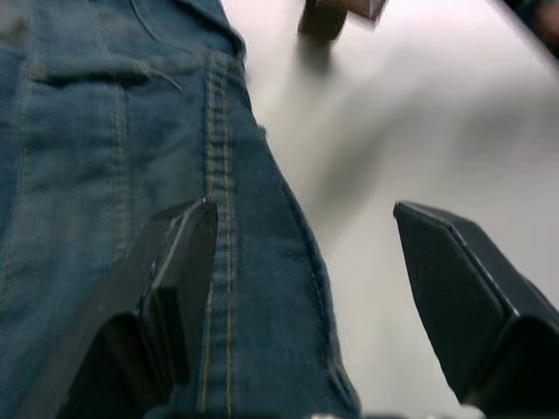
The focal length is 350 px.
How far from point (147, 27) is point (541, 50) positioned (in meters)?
0.332

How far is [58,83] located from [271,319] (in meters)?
0.166

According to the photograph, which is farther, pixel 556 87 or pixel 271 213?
pixel 556 87

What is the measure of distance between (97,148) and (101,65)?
0.057 meters

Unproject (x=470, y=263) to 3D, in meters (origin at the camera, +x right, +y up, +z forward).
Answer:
(0.036, -0.010, 0.063)

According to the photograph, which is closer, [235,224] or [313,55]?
[235,224]

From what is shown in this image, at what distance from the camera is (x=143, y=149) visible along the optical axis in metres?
0.169

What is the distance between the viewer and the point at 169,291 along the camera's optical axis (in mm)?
57

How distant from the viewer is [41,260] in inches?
5.28

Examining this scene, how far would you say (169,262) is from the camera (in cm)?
6.1

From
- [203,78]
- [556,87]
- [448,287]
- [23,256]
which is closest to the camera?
[448,287]

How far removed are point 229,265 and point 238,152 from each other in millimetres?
64

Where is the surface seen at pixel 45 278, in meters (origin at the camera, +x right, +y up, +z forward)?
(-0.088, -0.027, 0.130)

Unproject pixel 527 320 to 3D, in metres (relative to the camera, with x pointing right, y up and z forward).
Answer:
(0.039, -0.018, 0.054)

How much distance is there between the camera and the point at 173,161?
167 mm

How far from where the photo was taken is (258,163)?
0.566 ft

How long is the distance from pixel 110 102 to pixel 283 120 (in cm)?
9.9

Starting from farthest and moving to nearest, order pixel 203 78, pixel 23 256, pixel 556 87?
pixel 556 87 > pixel 203 78 > pixel 23 256

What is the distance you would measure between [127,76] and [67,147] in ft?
0.176

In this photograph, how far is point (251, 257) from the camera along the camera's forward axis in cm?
14.0

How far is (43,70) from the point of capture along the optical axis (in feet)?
0.605

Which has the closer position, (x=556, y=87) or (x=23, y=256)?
(x=23, y=256)

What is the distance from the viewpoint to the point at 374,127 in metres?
0.217
